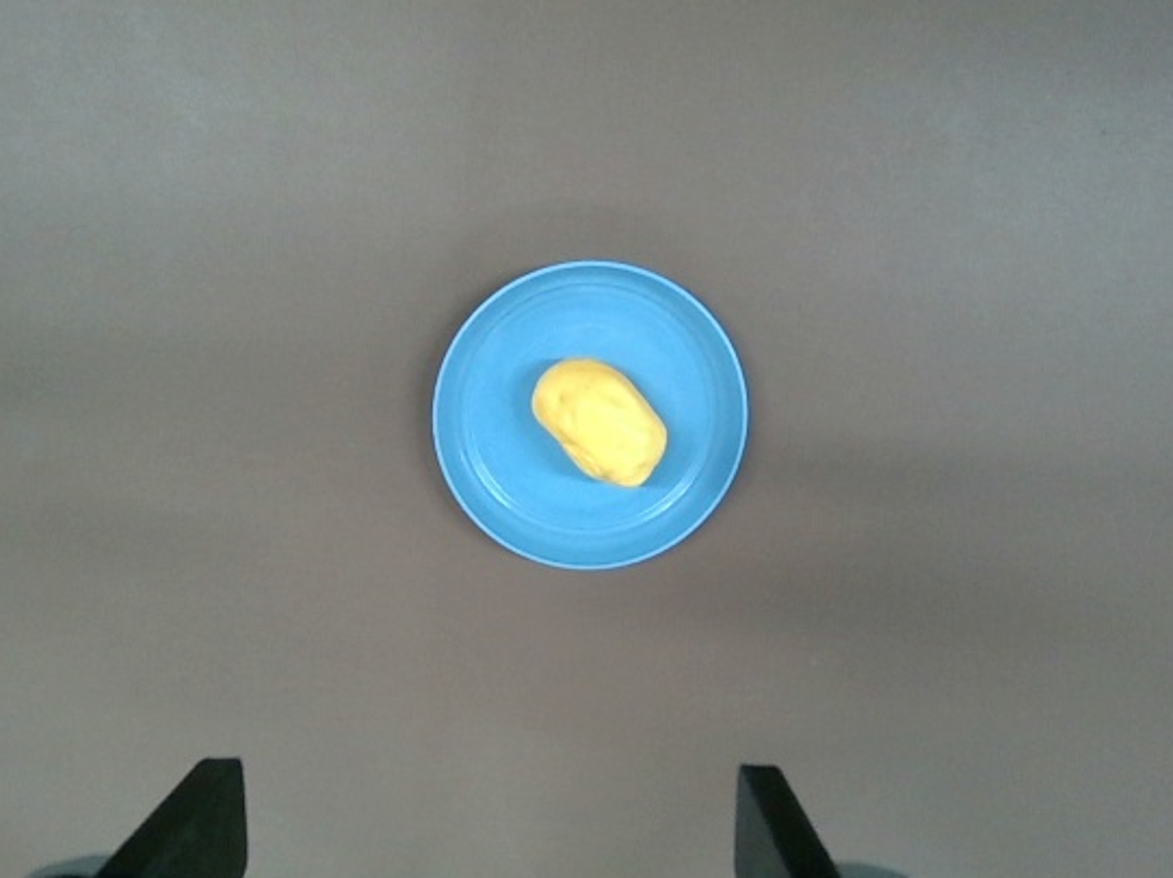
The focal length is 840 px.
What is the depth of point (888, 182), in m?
0.51
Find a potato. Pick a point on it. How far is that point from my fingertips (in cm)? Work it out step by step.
Where the fingertips would meet: at (497, 783), depth ≈ 16.4 cm
Potato: at (587, 405), depth ≈ 49.8 cm
Forward = object depth − fingertip depth = 49.8 − 16.4 = 33.4 cm
Right of the fingertips ≈ 3.1 cm
Down from the fingertips ≈ -10.3 cm
Straight-line distance = √(forward² + right² + down²) = √(33.4² + 3.1² + (-10.3)²) = 35.1 cm
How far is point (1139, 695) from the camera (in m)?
0.61
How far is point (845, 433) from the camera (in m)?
0.56
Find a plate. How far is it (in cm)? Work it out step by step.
Position in the image: (622, 314)
Edges: (433, 414), (747, 414)
Apparent size = 747 − 433 = 314 px
Actual size ≈ 19.9 cm
Depth = focal length × actual size / apparent size = 840 × 19.9 / 314 = 53.2 cm
